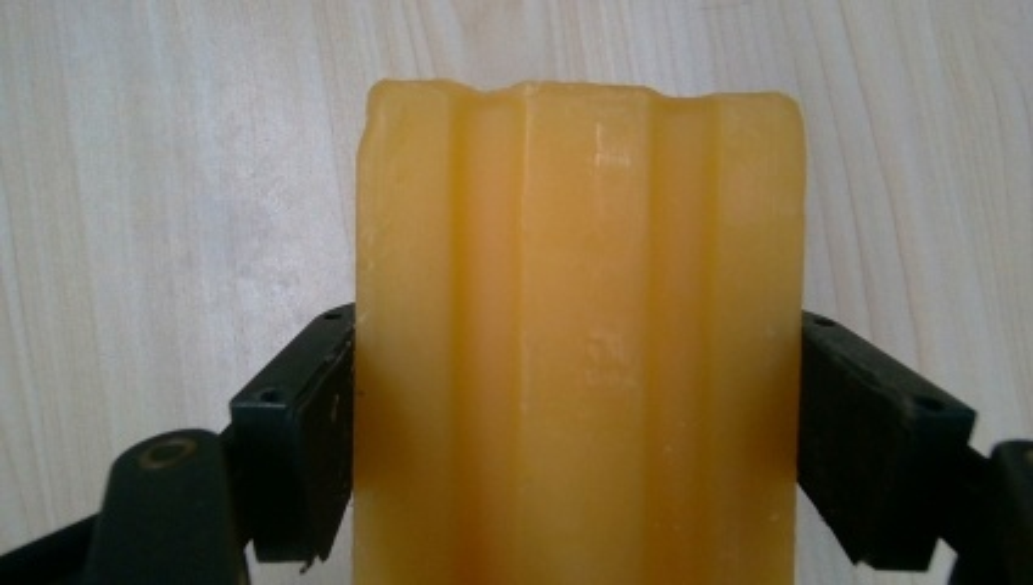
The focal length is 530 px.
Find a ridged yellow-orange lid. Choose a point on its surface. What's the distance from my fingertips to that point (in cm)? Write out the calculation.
Where the fingertips would meet: at (557, 323), depth: about 11.2 cm
Ridged yellow-orange lid: at (581, 340), depth: about 7.5 cm
Forward = object depth - fingertip depth = 7.5 - 11.2 = -3.7 cm
Right of the fingertips: about 0.0 cm
Down from the fingertips: about 0.0 cm
Total distance = sqrt(forward^2 + right^2 + down^2) = sqrt((-3.7)^2 + 0.0^2 + 0.0^2) = 3.7 cm
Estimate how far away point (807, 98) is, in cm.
18.3
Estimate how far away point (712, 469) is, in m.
0.076
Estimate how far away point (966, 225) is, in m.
0.182
